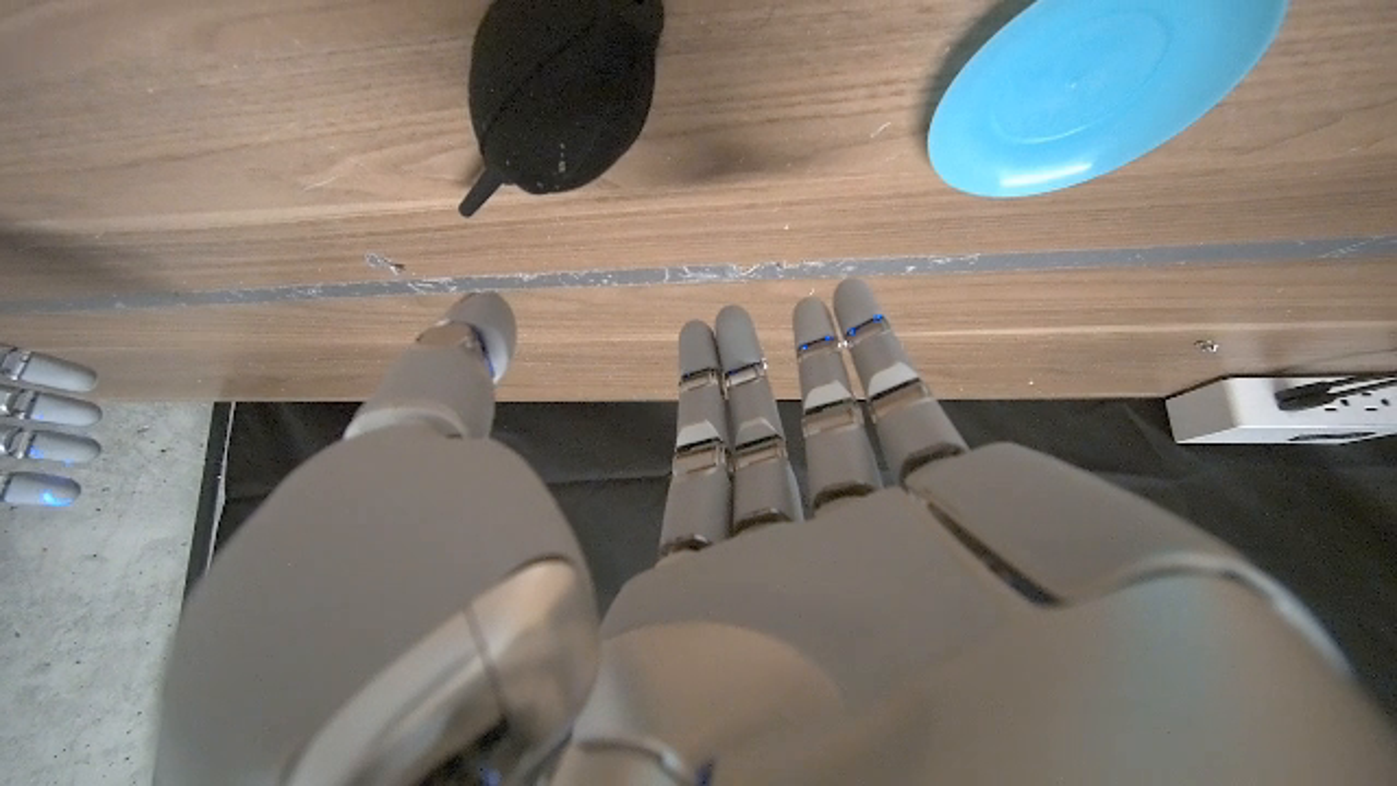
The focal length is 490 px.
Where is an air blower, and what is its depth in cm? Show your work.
Location: (564, 88)
Endpoints: (470, 103), (647, 114)
Apparent span = sqrt((647 - 470)^2 + (114 - 103)^2) = 177 px
Real span: about 5.3 cm
Distance from the camera = focal length * real span / apparent span = 490 * 5.3 / 177 = 14.7 cm
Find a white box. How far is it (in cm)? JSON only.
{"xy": [1227, 411], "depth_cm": 42.9}
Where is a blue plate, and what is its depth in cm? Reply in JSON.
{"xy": [1092, 81], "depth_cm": 17.4}
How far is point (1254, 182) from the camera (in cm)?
22.1
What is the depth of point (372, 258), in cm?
30.4
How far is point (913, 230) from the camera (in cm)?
25.9
